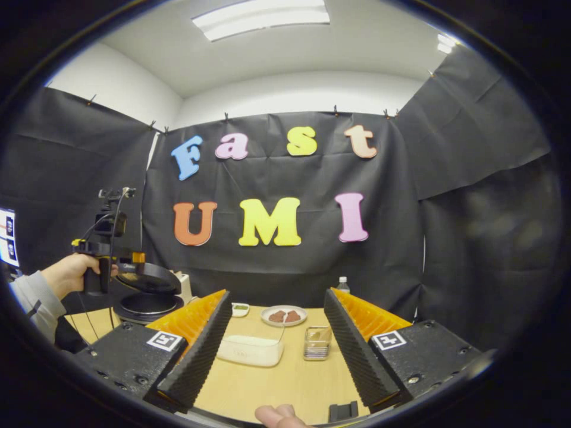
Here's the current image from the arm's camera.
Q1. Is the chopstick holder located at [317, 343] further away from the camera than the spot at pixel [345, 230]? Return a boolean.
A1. false

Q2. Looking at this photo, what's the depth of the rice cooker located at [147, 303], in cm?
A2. roughly 43.4 centimetres

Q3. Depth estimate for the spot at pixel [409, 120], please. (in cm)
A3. roughly 89.3 centimetres

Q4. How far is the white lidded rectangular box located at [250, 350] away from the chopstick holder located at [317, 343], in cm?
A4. roughly 17.7 centimetres

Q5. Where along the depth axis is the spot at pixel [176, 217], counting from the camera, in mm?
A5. roughly 1075 millimetres

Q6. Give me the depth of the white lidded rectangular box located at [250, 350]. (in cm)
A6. roughly 36.4 centimetres

